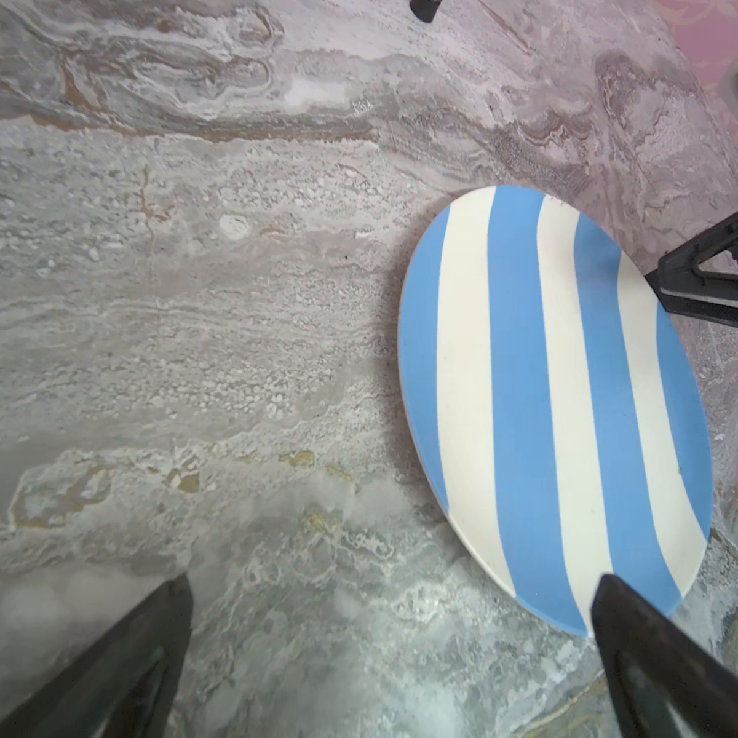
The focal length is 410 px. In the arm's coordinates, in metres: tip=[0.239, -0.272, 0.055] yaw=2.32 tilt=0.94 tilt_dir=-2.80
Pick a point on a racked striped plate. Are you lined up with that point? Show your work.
Racked striped plate: at (554, 408)
Where the gripper would land if lowered straight down: (326, 580)
Gap right in the picture ≈ 0.106 m
Gap up in the picture ≈ 0.063 m
Picture right, in the arm's axes = (cos(yaw), sin(yaw)) = (cos(2.32), sin(2.32)) = (-0.681, 0.732)
Picture up, in the arm's axes = (-sin(yaw), cos(yaw)) = (-0.732, -0.681)
Move = gap right × picture right + gap up × picture up = 0.106 × (-0.681, 0.732) + 0.063 × (-0.732, -0.681) = (-0.118, 0.035) m
Goal = tip + move = (0.239, -0.272) + (-0.118, 0.035) = (0.121, -0.237) m
Length of the move = √((-0.118)² + 0.035²) = 0.123 m
Lined up (within 0.02 m)? 0.123 ≥ 0.02, so no
